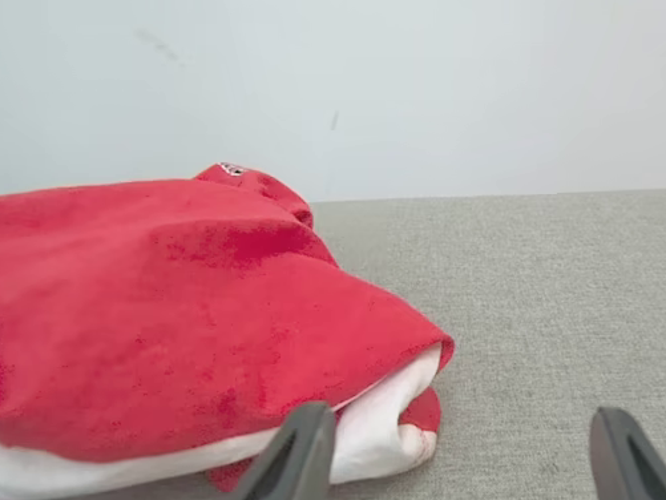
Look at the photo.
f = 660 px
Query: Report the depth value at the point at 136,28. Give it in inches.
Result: 27.5
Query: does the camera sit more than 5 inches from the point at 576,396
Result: Yes.
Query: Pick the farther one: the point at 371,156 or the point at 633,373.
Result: point at 371,156
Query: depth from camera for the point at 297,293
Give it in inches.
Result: 8.5
